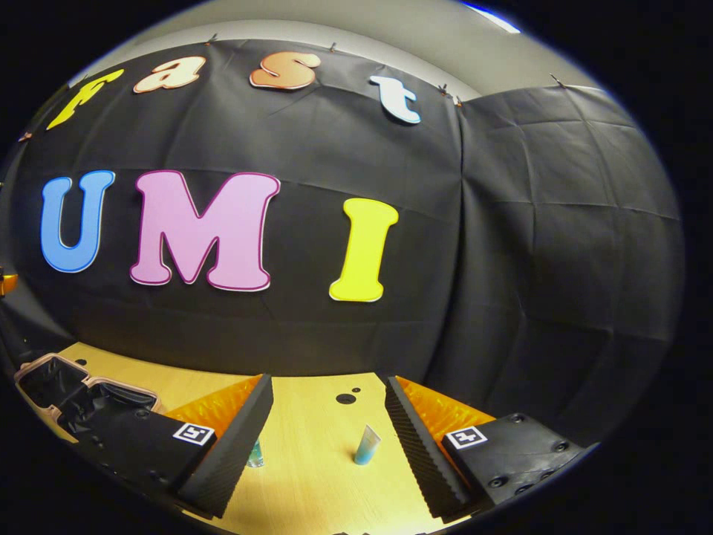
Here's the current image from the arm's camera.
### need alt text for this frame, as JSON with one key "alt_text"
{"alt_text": "Fisheye view past two open gripper jaws to a light wood table, with colorful letters on a black cloth backdrop."}

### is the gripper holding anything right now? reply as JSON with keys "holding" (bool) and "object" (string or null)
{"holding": false, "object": null}

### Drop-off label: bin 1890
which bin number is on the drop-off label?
The drop-off label says bin 1890.

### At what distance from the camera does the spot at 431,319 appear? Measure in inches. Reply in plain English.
It's 31.4 inches away.

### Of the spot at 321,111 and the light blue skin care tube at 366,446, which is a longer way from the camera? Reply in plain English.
My answer is the spot at 321,111.

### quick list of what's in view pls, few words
Gripper jaws, table, small tubes, open case, colorful letters, black cloth

